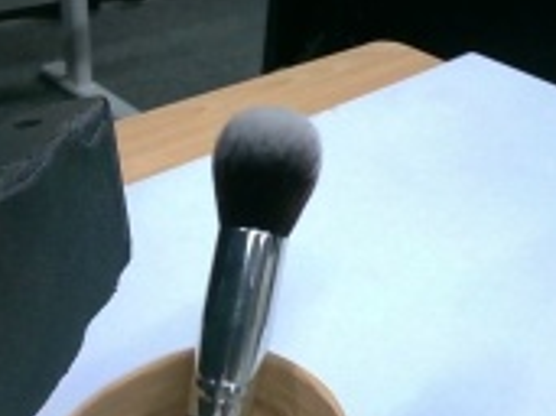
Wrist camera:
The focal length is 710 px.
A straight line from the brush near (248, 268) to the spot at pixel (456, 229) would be 23.5 cm long.
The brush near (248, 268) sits 19.6 cm from the camera.
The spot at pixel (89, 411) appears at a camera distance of 19.2 cm.
